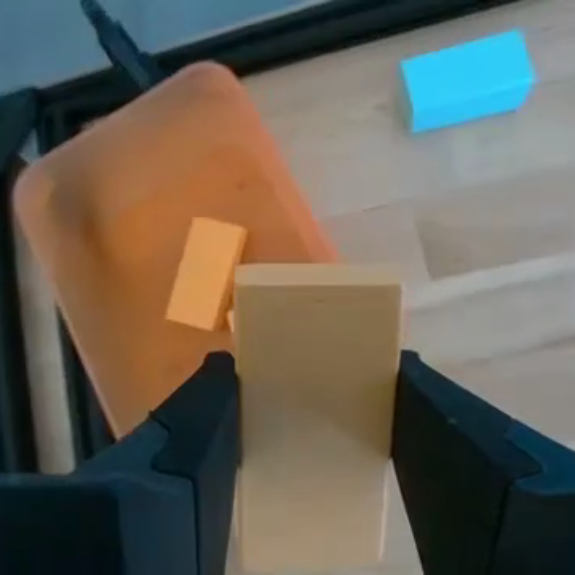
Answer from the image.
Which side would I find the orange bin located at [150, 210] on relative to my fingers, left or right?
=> left
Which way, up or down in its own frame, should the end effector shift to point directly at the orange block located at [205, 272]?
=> down
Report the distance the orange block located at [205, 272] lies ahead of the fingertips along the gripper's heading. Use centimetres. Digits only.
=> 17.7
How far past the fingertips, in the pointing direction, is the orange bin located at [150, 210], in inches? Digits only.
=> 8.6
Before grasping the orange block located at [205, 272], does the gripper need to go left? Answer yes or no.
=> Yes
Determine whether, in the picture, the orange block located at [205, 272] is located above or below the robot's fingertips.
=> Above
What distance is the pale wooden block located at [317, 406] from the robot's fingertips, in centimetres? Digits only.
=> 1.6
